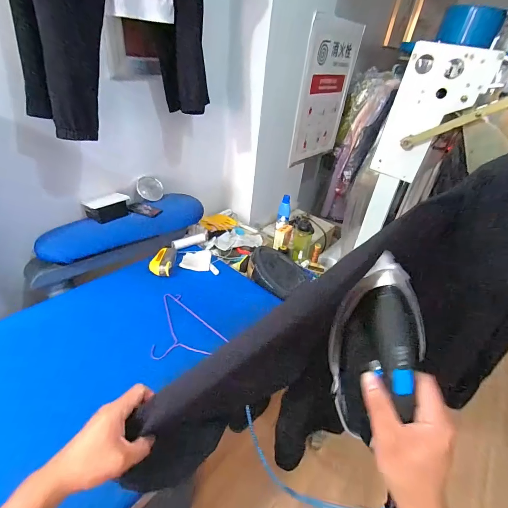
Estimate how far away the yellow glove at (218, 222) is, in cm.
172.1
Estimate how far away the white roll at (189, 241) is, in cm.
142.8
